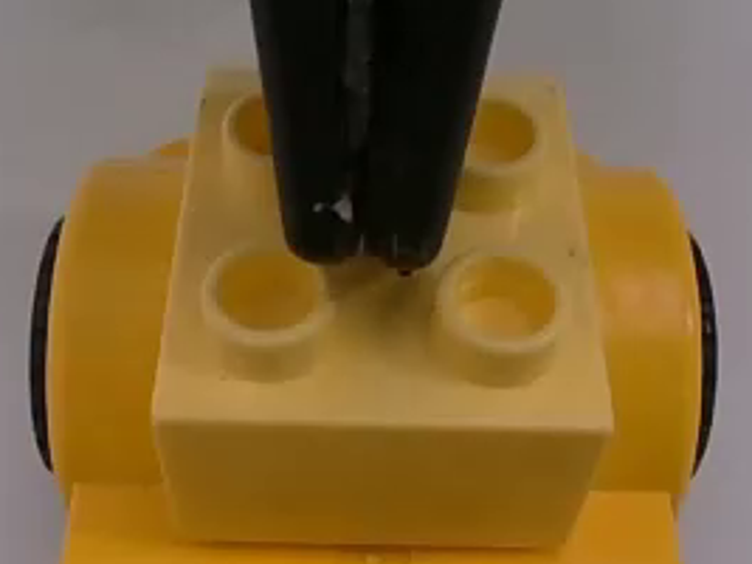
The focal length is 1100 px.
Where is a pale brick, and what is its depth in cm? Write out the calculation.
Position in the image: (384, 466)
Opposite edges: (166, 308), (594, 316)
Span in the image = sqrt((594 - 166)^2 + (316 - 308)^2) = 428 px
Physical span: about 3.2 cm
Depth = focal length * physical span / span in the image = 1100 * 3.2 / 428 = 8.2 cm
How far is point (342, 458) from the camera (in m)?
0.08
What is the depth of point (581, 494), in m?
0.08
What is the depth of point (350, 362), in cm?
8.1
